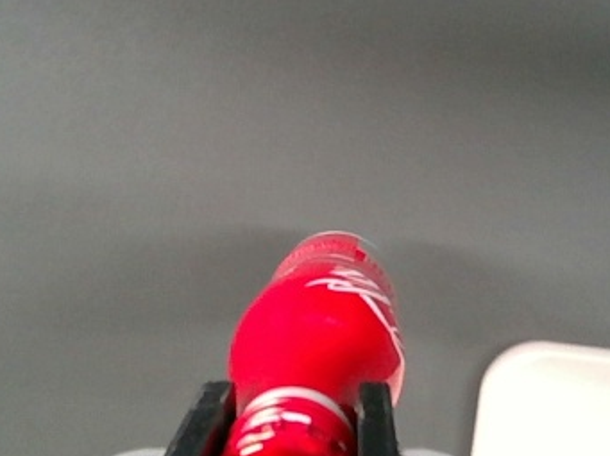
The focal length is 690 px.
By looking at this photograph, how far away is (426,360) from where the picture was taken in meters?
0.374

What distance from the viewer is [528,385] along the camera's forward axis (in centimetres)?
36.9

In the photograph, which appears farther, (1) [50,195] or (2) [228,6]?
(1) [50,195]

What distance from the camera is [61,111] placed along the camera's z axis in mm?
371

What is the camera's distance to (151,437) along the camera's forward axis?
0.394 m

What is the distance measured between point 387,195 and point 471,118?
0.194 ft

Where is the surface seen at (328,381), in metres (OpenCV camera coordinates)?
(0.005, 0.034, 0.157)

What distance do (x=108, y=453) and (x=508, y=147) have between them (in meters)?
0.278

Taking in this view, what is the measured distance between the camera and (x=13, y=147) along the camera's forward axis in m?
0.377

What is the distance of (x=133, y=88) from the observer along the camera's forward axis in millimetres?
366

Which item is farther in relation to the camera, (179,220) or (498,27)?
(179,220)

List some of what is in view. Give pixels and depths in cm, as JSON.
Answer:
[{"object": "coke bottle", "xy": [305, 380], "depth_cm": 15.5}]

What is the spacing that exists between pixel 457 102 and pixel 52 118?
0.216 metres

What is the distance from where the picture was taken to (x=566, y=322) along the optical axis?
1.195 feet

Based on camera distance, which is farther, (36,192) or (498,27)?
(36,192)

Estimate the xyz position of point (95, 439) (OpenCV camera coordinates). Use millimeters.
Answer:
(-117, 118, 398)

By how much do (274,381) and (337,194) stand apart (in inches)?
8.56

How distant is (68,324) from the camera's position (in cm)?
38.9
